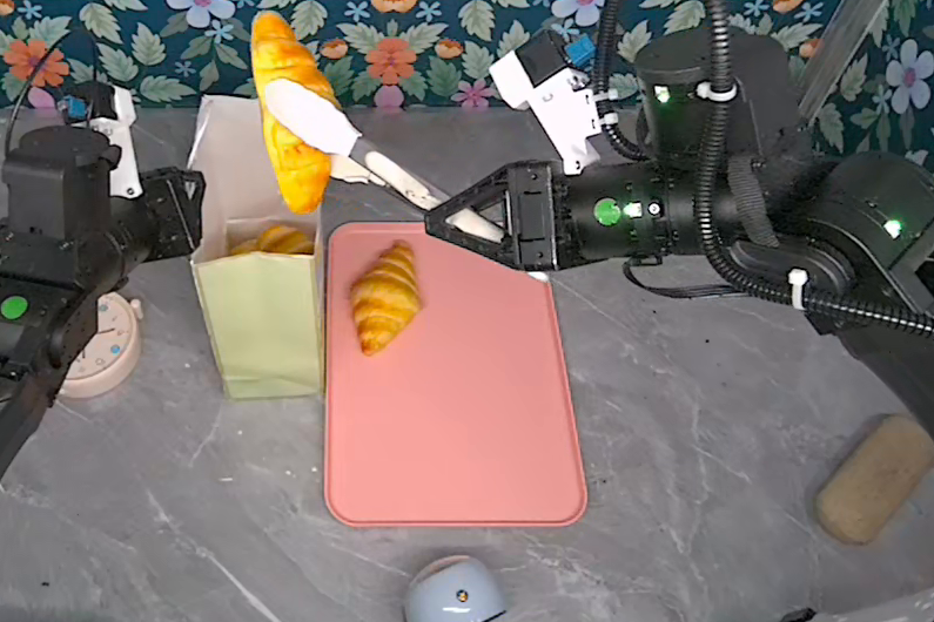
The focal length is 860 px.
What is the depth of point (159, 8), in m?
1.130
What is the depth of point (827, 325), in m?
0.429
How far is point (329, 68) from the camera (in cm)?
121.2
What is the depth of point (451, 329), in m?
1.000
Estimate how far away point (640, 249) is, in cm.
49.7
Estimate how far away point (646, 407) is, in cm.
95.5
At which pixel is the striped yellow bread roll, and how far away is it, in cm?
(277, 238), 94.9 cm
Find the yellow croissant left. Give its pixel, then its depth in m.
(385, 293), 0.985 m
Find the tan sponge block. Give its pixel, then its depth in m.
(851, 502), 0.864 m
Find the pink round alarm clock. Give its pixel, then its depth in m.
(103, 366), 0.951 m
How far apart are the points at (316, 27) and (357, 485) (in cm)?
59.6
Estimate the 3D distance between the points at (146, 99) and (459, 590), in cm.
80.7
